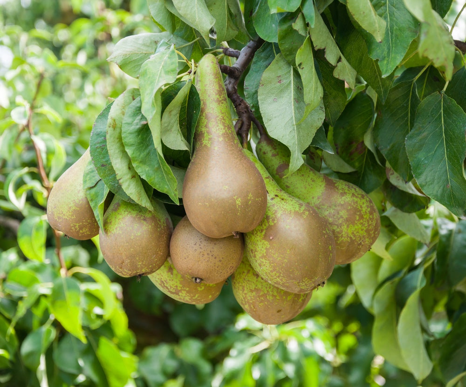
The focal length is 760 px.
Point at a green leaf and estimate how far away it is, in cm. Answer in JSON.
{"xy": [120, 152], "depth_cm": 56.4}
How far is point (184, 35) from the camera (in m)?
0.648
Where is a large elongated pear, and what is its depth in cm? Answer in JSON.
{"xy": [220, 166], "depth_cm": 56.2}
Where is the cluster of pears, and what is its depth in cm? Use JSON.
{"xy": [229, 221], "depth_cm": 55.2}
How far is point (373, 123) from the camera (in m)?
0.680
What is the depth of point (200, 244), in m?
0.572
